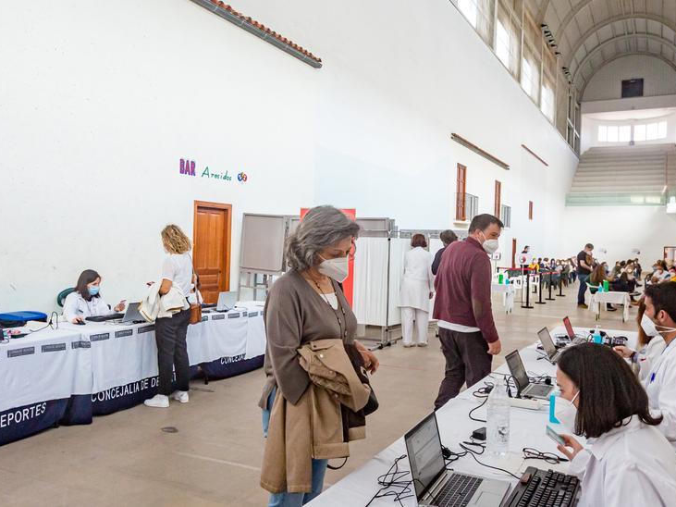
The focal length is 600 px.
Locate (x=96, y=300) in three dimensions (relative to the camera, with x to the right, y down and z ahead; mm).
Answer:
(-2310, 446, 5678)

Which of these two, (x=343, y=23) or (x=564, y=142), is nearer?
(x=343, y=23)

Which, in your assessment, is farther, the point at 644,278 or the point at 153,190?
the point at 644,278

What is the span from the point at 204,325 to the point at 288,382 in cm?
384

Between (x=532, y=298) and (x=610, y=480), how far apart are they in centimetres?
1585

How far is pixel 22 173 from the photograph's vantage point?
18.3ft

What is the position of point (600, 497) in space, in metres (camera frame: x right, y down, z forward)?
(0.73, 0.68, 1.69)

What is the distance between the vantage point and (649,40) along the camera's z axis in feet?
103

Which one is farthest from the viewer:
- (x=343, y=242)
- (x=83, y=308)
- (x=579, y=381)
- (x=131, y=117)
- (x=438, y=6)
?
(x=438, y=6)

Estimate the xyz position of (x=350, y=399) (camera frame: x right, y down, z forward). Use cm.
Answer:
(4, 49, 202)

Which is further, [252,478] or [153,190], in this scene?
[153,190]

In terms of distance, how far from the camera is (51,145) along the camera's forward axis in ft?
19.1

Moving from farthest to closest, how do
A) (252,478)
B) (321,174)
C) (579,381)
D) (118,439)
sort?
(321,174)
(118,439)
(252,478)
(579,381)

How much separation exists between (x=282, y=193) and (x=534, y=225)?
18.6 metres

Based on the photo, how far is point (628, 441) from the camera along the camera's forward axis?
159 centimetres

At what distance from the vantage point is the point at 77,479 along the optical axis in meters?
3.40

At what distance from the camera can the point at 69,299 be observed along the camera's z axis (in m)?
5.45

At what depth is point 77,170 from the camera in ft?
20.0

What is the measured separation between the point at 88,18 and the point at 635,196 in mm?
28566

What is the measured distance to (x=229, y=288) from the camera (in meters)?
8.48

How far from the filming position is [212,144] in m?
7.89

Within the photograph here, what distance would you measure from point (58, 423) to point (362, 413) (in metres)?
3.15

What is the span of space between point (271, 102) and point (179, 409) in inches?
214
